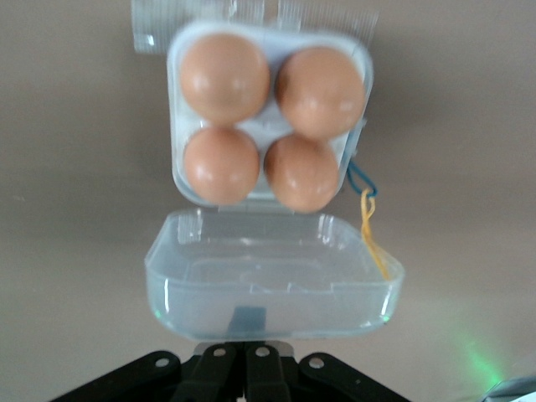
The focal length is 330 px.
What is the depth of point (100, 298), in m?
0.293
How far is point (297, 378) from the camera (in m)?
0.109
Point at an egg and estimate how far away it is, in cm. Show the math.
Position in the image: (321, 95)
Endpoints: (303, 49), (337, 135)
Size in the image = sqrt((337 - 303)**2 + (135 - 49)**2) = 92 px
Real size ~ 4.4 cm
Distance from the camera = focal length * real size / size in the image = 330 * 4.4 / 92 = 15.8 cm
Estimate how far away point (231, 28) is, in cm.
15.9
